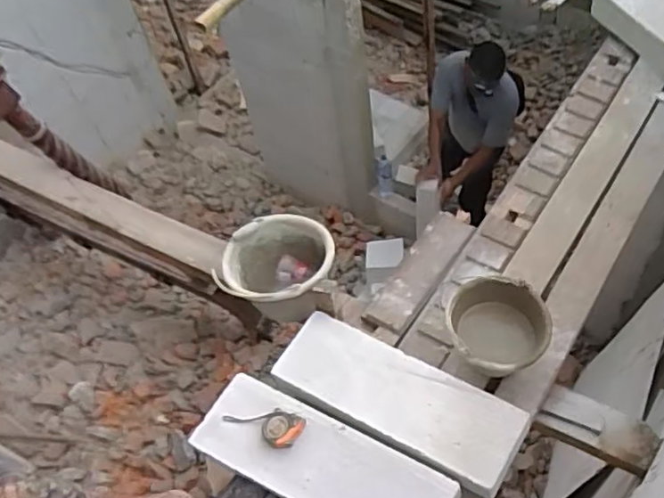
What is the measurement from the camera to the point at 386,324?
1684 millimetres

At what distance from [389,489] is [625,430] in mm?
648

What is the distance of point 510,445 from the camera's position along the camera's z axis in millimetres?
1266

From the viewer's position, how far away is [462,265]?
1.76 meters

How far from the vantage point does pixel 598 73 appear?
2.09 m

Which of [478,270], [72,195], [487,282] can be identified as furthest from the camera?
[72,195]

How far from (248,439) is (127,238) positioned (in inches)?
38.90

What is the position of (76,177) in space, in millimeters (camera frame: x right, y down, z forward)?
(-809, -214, 2235)

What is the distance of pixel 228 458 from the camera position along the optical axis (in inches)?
56.85

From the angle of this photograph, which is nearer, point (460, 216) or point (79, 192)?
point (460, 216)

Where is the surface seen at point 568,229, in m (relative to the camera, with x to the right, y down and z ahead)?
(0.700, -0.060, 1.740)

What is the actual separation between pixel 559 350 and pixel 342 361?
0.56 meters

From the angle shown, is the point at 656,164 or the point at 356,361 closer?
the point at 356,361

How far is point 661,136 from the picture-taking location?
188.0 centimetres

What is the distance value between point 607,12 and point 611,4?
6.2 centimetres

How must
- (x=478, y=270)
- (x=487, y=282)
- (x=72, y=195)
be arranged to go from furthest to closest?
(x=72, y=195) > (x=478, y=270) > (x=487, y=282)

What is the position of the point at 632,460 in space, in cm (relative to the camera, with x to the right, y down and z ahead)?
(74.5, 52.4, 137.1)

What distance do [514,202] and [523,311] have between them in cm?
50.3

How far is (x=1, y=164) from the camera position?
2.33 m

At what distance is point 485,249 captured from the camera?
1786 mm

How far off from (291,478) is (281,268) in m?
0.64

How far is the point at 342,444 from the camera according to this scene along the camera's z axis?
53.99 inches

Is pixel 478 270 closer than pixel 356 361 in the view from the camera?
No
